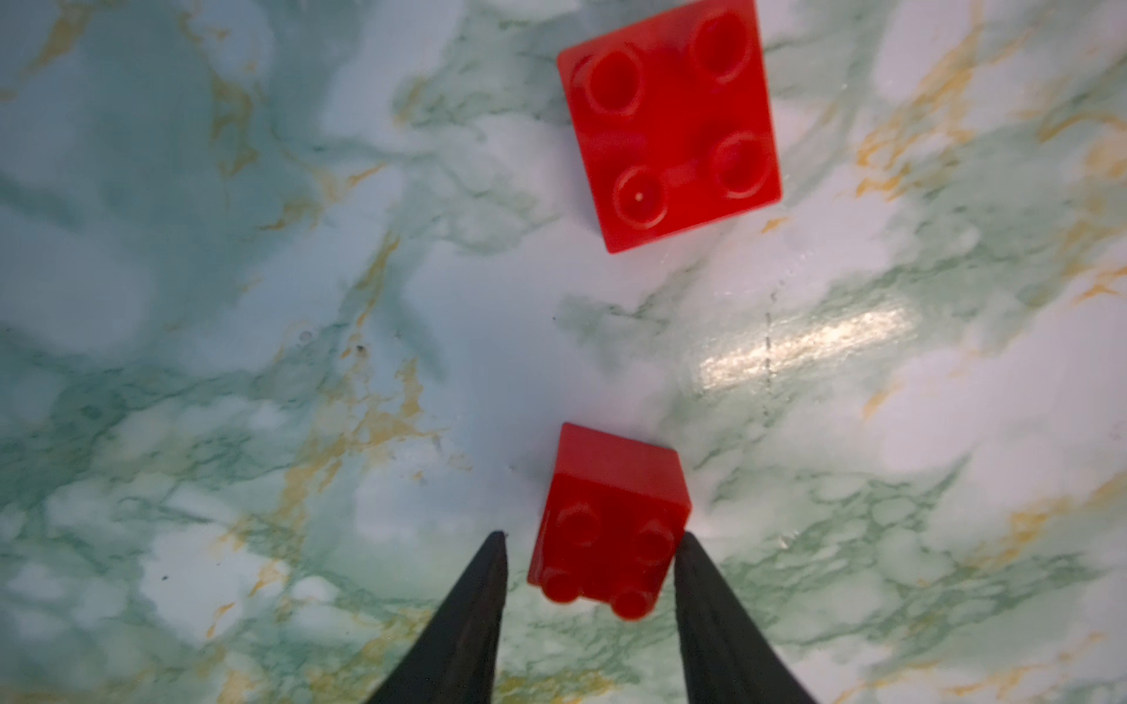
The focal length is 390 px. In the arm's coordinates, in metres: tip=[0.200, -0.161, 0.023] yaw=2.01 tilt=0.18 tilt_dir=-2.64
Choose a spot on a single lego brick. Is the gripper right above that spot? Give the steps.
Single lego brick: pixel (609, 524)
Spot straight below the gripper: (582, 554)
Gap right in the picture ≈ 0.006 m
Gap up in the picture ≈ 0.011 m
Picture right, in the arm's axes = (cos(yaw), sin(yaw)) = (cos(2.01), sin(2.01)) = (-0.425, 0.905)
Picture up, in the arm's axes = (-sin(yaw), cos(yaw)) = (-0.905, -0.425)
Move = gap right × picture right + gap up × picture up = 0.006 × (-0.425, 0.905) + 0.011 × (-0.905, -0.425) = (-0.013, 0.001) m
New position = tip + move = (0.200, -0.161) + (-0.013, 0.001) = (0.187, -0.160) m
Length of the move = √((-0.013)² + 0.001²) = 0.013 m
Lined up (within 0.02 m)? 0.013 < 0.02, so yes
